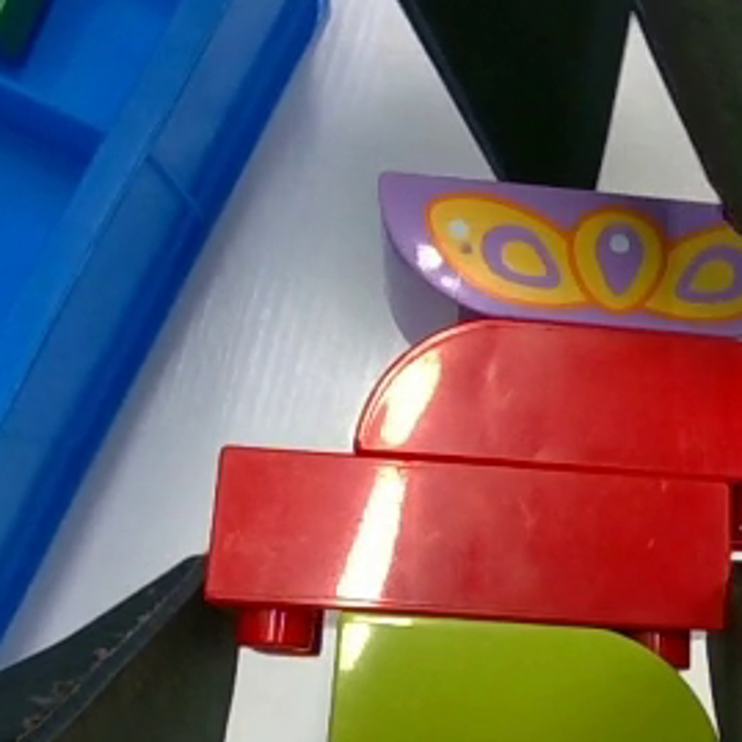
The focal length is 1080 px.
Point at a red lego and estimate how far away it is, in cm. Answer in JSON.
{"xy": [321, 533], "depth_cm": 12.8}
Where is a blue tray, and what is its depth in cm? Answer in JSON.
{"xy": [45, 191], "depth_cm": 33.2}
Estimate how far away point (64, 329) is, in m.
0.27
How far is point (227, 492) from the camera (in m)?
0.13
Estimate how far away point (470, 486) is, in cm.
13.1
